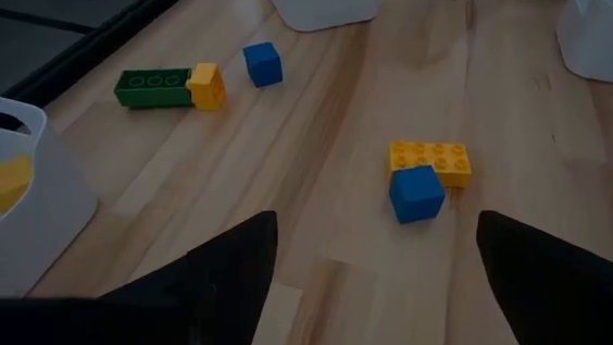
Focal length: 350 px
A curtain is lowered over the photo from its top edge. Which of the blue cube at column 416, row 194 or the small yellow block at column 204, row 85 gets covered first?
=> The small yellow block.
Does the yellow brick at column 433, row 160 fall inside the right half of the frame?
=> Yes.
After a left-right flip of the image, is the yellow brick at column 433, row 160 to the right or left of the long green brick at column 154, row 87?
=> Left.
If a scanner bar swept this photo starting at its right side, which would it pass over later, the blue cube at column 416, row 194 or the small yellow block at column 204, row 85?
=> The small yellow block.
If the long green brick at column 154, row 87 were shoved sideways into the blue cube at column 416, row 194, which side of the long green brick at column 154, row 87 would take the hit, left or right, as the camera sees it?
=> Right.
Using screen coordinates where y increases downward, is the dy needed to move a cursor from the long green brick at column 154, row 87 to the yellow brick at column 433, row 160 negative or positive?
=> Positive.
